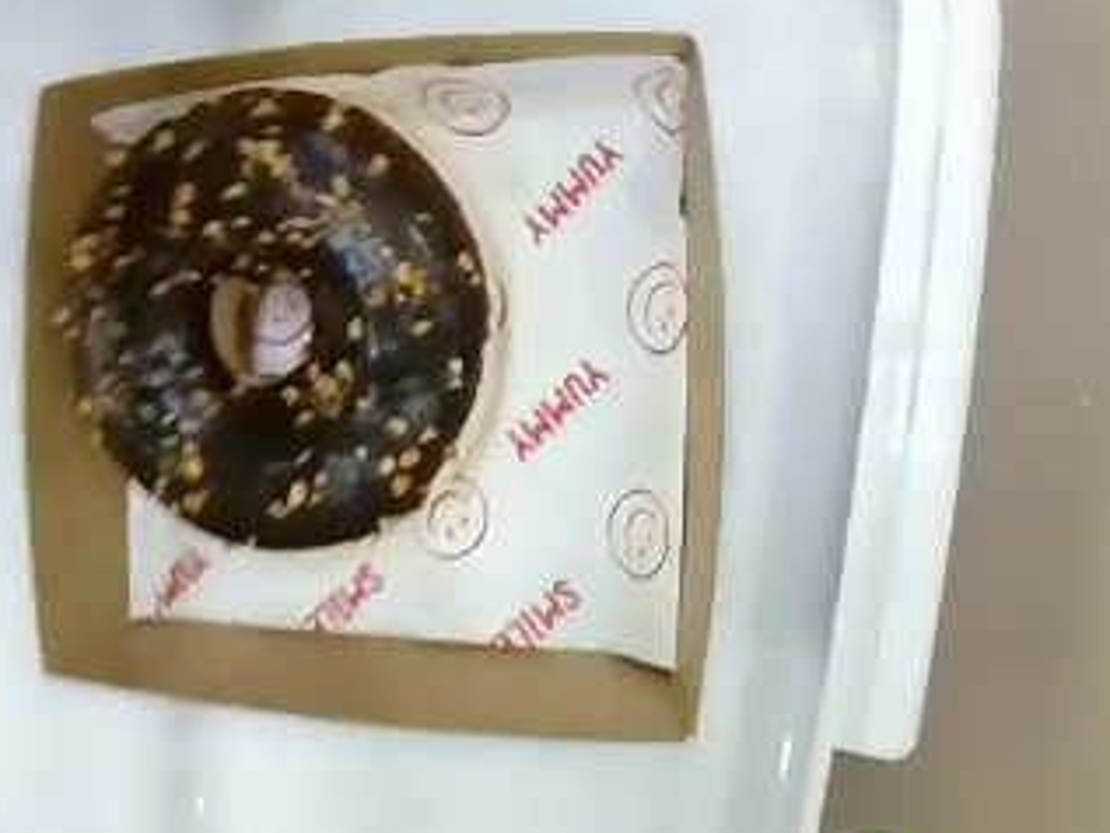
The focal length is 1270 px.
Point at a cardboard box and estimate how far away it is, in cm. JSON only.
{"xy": [372, 680], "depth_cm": 26.2}
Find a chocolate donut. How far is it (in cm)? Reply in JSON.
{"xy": [257, 190], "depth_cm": 23.2}
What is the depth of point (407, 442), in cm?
23.8
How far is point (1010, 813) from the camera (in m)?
0.248
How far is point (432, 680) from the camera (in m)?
0.261
